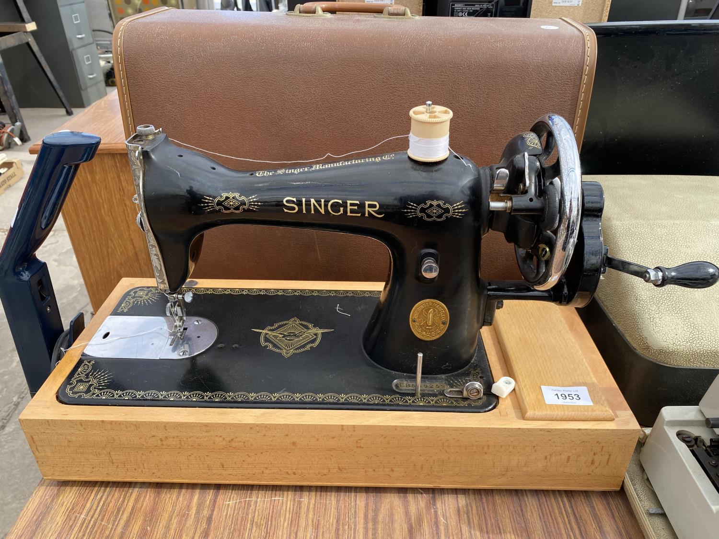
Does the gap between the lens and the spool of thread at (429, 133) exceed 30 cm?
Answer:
yes
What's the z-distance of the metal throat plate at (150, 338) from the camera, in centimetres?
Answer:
approximately 68.7 cm
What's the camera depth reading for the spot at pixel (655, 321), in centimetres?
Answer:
approximately 66.8 cm
